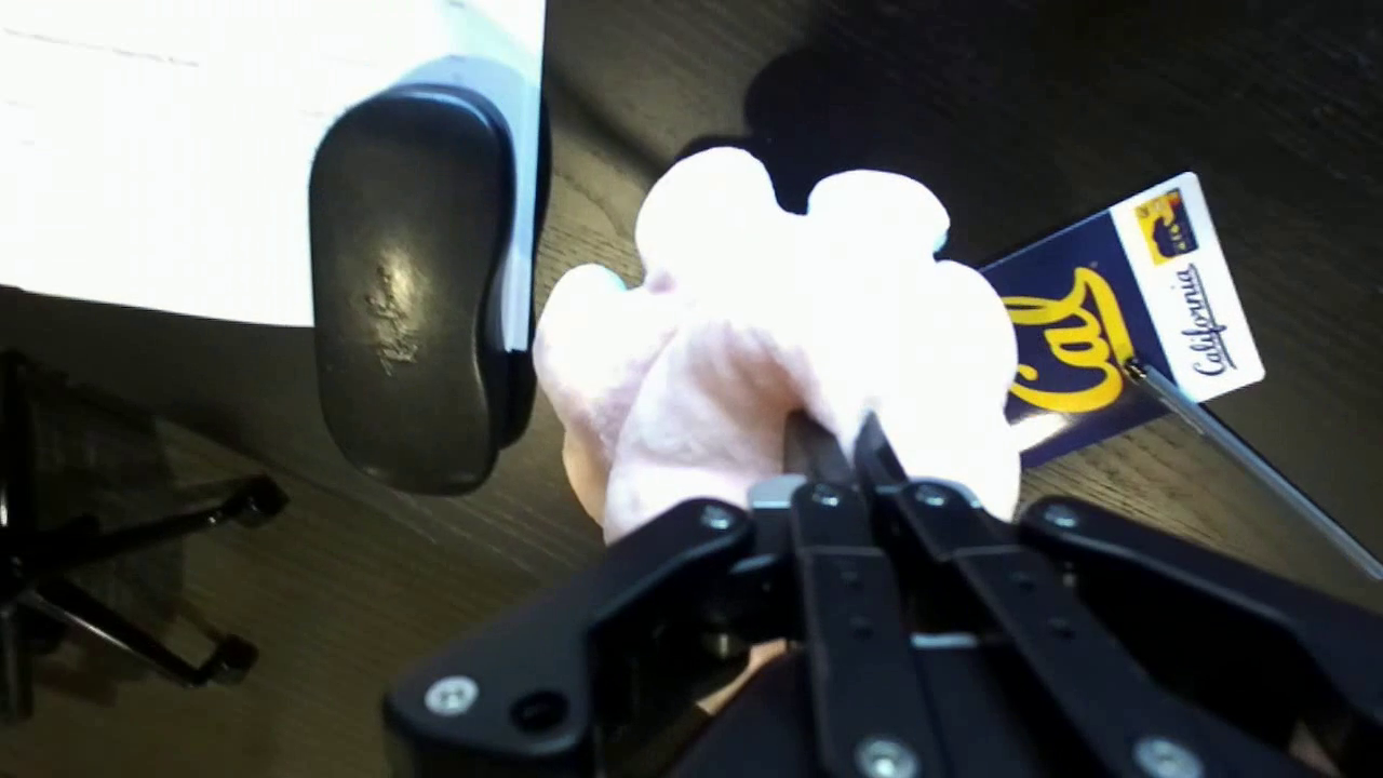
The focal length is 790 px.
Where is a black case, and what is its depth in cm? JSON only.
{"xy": [416, 293], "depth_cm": 30.3}
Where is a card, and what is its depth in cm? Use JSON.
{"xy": [1118, 313], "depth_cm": 31.6}
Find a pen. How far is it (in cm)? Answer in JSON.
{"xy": [1252, 466], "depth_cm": 33.8}
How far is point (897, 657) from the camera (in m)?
0.09
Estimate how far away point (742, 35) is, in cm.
29.5
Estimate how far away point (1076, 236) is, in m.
0.31
